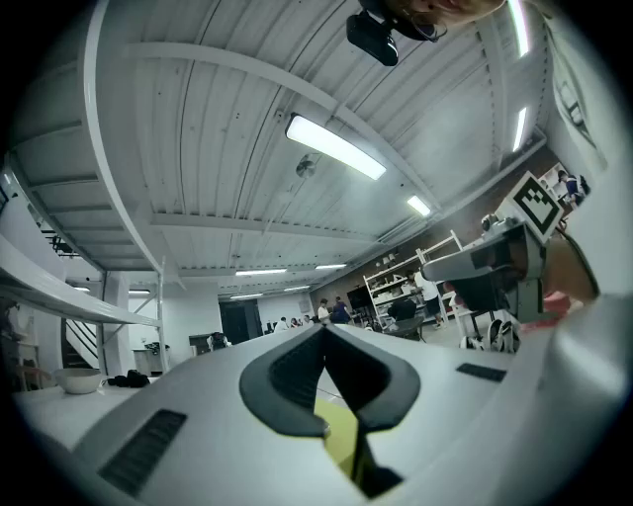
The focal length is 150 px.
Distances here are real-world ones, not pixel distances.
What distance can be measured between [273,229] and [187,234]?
149.1 cm

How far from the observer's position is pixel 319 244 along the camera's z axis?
3.79 m

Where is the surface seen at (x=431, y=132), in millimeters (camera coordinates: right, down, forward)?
(1569, -1659, 1425)

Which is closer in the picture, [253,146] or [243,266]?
[253,146]

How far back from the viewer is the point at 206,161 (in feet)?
3.94

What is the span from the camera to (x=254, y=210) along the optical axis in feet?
6.96

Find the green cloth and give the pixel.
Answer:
[340,435]

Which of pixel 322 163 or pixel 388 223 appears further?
pixel 388 223

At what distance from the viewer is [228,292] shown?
14.295ft

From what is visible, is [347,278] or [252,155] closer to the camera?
[252,155]

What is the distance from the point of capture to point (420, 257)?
11.184 feet

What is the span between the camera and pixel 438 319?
262.3cm

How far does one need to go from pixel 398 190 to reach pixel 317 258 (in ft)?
9.82

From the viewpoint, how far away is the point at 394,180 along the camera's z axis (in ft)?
7.42

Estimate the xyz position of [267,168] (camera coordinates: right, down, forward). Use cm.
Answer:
(-59.1, -98.1, 155.5)

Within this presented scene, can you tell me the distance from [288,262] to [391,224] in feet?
10.32

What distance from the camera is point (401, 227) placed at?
3688 mm

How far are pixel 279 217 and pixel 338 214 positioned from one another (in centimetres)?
114.1
